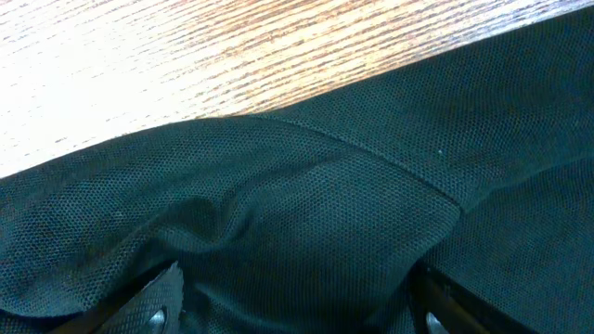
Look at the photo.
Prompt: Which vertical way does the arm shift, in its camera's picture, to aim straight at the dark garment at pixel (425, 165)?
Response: up

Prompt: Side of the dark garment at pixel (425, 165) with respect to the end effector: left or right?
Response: right

